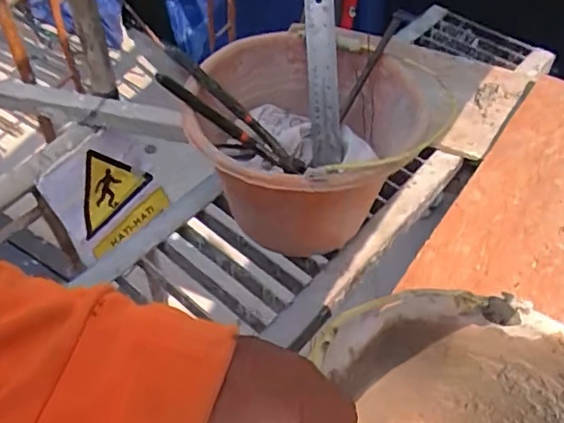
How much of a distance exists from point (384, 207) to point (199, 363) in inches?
23.94

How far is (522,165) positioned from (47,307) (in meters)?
0.736

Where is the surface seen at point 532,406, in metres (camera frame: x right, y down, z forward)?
(0.209, 0.162, 0.465)

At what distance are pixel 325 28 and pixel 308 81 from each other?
75 millimetres

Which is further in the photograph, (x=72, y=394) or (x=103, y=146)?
(x=103, y=146)

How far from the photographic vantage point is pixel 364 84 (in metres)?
0.709

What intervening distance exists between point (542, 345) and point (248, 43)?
1.861 feet

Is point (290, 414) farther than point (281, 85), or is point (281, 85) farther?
point (281, 85)

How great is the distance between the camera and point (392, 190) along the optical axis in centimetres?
83.2

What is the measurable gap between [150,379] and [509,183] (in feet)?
2.228

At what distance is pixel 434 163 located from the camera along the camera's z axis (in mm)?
853

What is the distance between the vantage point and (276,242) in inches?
30.26

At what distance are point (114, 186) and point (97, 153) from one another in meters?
0.107

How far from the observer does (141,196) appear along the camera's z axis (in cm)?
118.0

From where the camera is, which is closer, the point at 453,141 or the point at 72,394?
the point at 72,394

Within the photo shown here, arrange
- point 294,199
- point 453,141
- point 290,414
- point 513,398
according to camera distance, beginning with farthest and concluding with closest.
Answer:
point 453,141 > point 294,199 > point 513,398 > point 290,414

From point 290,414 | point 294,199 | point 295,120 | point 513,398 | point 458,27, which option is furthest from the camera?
point 458,27

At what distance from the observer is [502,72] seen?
971 mm

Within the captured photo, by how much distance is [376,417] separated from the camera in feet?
1.713

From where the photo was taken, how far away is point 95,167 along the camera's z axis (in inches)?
41.47

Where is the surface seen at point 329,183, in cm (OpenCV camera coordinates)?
(4.9, -2.9, 57.1)

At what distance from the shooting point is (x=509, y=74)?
3.182 ft

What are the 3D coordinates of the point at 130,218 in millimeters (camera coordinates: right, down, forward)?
(-321, 15, 1190)
